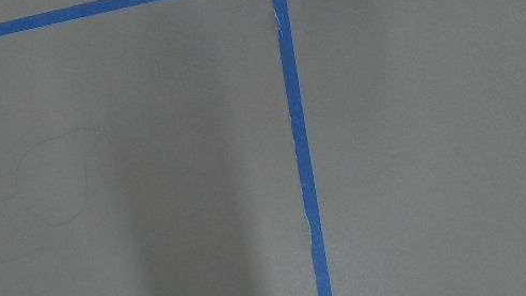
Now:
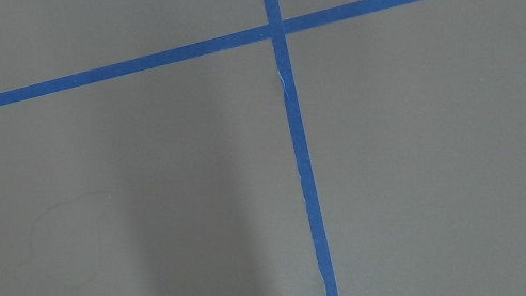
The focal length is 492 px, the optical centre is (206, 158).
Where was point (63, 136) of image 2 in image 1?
[53, 70]
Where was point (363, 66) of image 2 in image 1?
[359, 7]
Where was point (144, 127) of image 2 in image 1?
[136, 63]
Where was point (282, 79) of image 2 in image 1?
[277, 18]
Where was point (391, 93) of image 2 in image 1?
[386, 35]
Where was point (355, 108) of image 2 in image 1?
[350, 50]
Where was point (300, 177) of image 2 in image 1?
[291, 119]
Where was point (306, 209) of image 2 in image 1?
[295, 152]
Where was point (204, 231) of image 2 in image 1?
[191, 171]
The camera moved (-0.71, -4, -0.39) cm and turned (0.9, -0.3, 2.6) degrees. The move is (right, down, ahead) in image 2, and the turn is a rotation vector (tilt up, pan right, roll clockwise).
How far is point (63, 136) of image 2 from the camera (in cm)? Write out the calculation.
In image 1: (53, 70)
Lens distortion: small
Corrected for the turn = (53, 70) rotated by (-0.9, 0.3, -2.6) degrees = (53, 85)
Parallax in y = 85 - 136 = -51 px
Pixels from centre = 85 - 158 = -73 px
Depth = (focal length * move down - pixels from centre * move ahead) / parallax = (492 * (-4) - (-73) * (-0.39)) / (-51) = (-1968 - 28.47) / (-51) = -1996.47 / (-51) = 39.1 cm
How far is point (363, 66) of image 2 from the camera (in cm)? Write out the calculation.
In image 1: (359, 7)
Lens distortion: small
Corrected for the turn = (359, 7) rotated by (-0.9, 0.3, -2.6) degrees = (354, 8)
Parallax in y = 8 - 66 = -58 px
Pixels from centre = 8 - 158 = -150 px
Depth = (focal length * move down - pixels from centre * move ahead) / parallax = (492 * (-4) - (-150) * (-0.39)) / (-58) = (-1968 - 58.5) / (-58) = -2026.5 / (-58) = 34.9 cm
